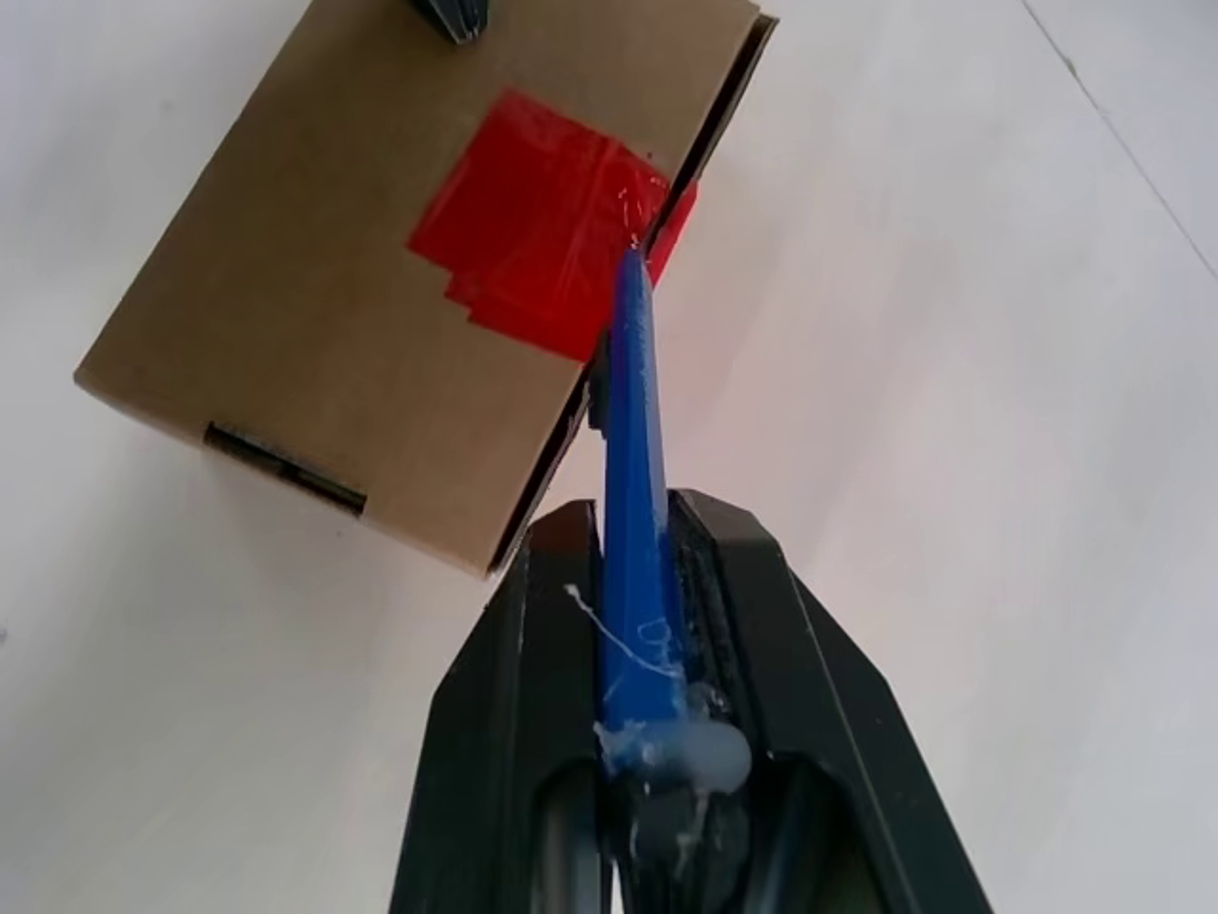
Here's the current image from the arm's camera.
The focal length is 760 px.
Q1. Find the true width of the tape. Tell me briefly.
A1. Just about 3.6 cm.

Q2. What's the distance from my viewpoint to the tape? Tell me briefly.
A2. Depth: 14.5 cm.

Q3. how far apart the tape and the blue cutter
Tell me briefly.
A3. Looks like 7.0 cm.

Q4. Depth to the blue cutter, please. Tell me briefly.
A4. About 9.0 cm.

